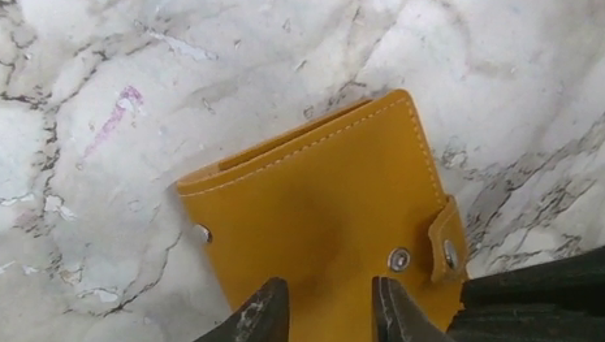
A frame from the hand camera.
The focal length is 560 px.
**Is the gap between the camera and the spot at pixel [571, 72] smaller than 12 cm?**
no

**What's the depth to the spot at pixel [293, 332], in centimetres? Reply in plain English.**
In this image, the depth of the spot at pixel [293, 332] is roughly 17.5 cm.

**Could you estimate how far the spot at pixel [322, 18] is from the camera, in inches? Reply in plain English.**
The distance between the lens and the spot at pixel [322, 18] is 7.2 in.

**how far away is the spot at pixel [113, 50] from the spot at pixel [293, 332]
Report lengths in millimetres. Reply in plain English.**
The Euclidean distance from the spot at pixel [293, 332] to the spot at pixel [113, 50] measures 97 mm.

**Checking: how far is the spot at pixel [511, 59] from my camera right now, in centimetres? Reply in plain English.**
Along the camera's viewing axis, the spot at pixel [511, 59] is 21.6 cm out.

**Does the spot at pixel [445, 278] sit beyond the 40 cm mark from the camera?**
no

